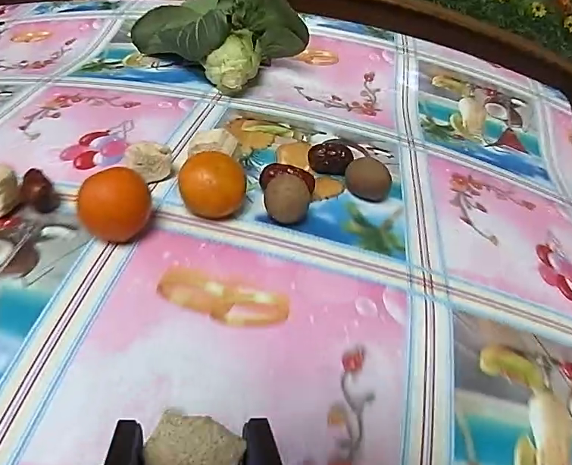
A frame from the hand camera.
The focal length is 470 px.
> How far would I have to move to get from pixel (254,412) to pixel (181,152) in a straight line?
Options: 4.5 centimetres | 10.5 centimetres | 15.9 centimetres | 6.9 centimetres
15.9 centimetres
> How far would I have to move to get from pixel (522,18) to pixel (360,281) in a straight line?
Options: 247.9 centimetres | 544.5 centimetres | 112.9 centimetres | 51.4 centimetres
112.9 centimetres
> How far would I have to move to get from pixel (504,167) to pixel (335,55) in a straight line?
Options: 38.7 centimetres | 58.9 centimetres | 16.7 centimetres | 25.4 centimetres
16.7 centimetres
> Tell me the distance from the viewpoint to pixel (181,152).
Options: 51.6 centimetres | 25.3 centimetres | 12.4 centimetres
25.3 centimetres
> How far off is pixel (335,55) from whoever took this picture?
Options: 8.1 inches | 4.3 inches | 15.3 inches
15.3 inches
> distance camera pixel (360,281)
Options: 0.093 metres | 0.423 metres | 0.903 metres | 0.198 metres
0.198 metres
